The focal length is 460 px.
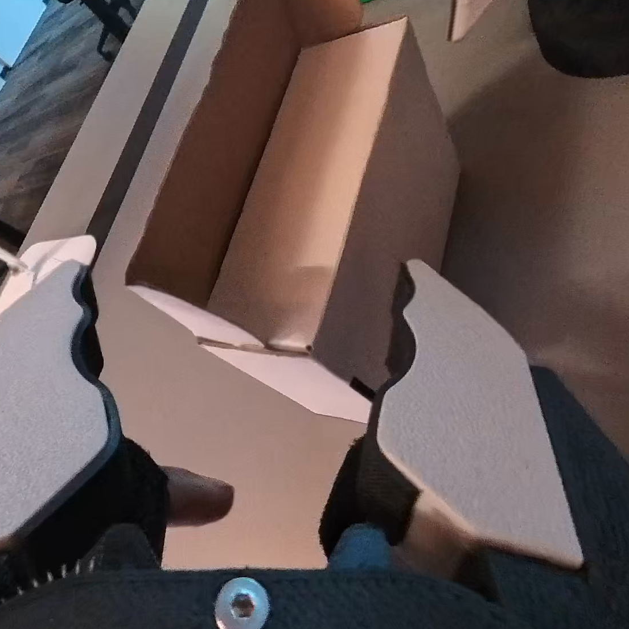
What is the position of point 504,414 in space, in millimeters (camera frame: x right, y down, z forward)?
(30, 16, 83)

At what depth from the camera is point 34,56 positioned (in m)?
3.780

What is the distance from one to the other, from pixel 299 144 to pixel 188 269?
0.072m

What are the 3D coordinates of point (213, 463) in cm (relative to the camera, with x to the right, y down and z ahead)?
(-6.3, 8.9, 27.4)

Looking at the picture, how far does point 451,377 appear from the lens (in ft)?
0.293

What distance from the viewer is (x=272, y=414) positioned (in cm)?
27.0

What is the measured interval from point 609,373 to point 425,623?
0.611 feet

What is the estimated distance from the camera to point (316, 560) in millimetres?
226

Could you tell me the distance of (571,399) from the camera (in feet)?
0.289

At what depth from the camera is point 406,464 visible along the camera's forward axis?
2.85 inches

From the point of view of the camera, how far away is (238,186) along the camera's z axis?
0.601 feet

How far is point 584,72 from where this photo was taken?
0.863ft

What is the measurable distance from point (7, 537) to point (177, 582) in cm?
2.5

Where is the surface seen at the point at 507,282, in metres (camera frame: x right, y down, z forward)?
(0.091, -0.017, 0.240)

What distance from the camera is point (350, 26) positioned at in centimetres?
20.3

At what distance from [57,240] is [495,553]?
54.8 centimetres
